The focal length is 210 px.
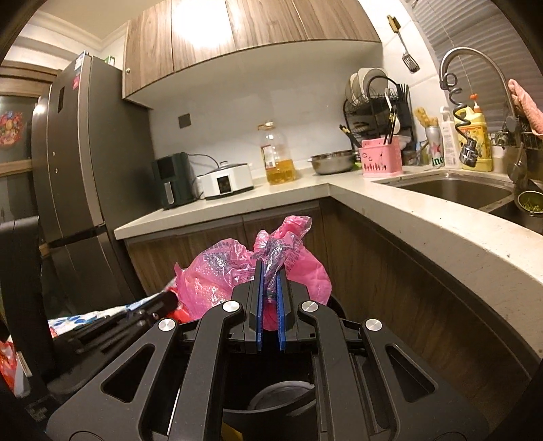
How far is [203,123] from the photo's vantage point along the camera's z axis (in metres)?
1.193

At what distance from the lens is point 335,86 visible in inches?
43.42

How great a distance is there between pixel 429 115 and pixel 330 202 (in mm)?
637

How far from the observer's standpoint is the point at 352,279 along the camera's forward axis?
0.667 metres

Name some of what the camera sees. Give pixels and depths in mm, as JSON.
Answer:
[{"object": "pink bag", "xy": [221, 271], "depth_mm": 135}, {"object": "bench", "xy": [424, 231], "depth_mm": 196}]

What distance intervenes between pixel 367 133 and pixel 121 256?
145.1 cm

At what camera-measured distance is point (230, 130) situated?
119.8 cm

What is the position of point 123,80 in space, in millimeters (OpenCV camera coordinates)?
(-871, -806, 796)

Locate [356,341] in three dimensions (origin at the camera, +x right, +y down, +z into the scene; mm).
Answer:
(32, 46, 61)

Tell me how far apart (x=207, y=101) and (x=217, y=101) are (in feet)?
0.220

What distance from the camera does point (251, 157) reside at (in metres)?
1.229

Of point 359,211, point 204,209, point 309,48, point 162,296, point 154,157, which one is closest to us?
point 162,296

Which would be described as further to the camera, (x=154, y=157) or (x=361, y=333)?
(x=154, y=157)

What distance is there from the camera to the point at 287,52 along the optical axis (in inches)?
33.54

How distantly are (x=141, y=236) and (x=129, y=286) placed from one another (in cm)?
27.5

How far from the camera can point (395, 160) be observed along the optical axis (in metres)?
0.572

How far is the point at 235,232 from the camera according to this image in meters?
0.774

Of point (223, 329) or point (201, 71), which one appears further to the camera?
point (201, 71)
